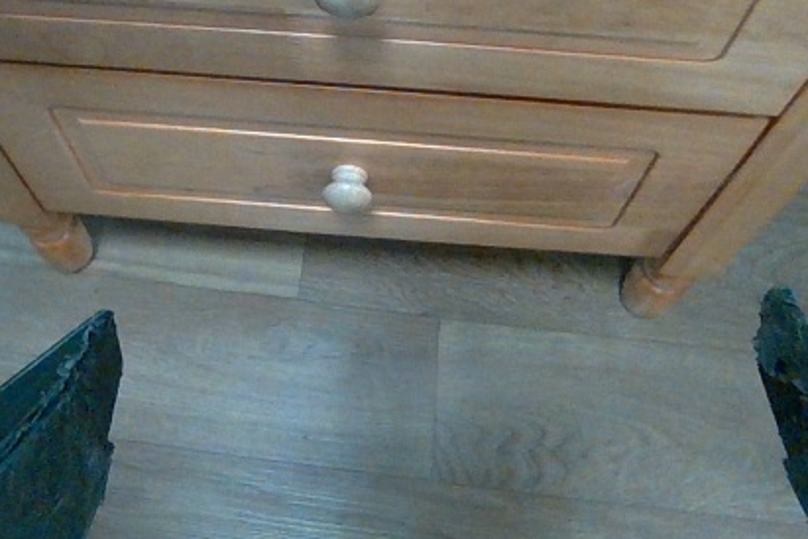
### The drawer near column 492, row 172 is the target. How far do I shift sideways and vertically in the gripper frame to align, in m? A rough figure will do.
Aligning the claw with the drawer near column 492, row 172 in the gripper frame takes 0.06 meters to the right and 0.14 meters down.

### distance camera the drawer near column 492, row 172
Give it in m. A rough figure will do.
The camera is 0.41 meters from the drawer near column 492, row 172.

